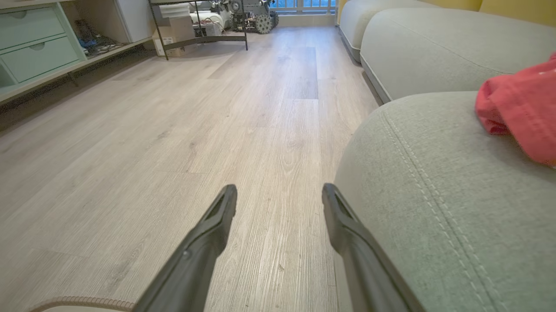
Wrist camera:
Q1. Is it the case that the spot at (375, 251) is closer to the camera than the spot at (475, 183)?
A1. Yes

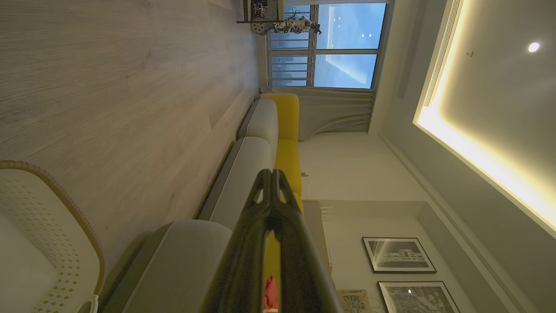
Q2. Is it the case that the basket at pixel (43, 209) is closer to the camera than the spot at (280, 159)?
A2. Yes

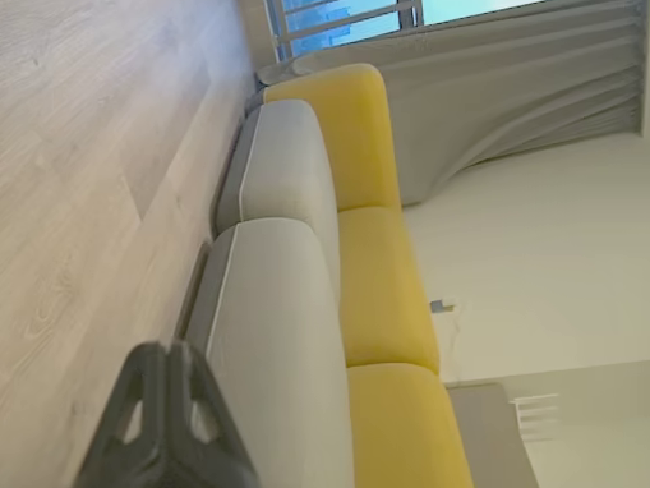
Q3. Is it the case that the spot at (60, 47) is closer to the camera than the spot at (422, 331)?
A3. Yes

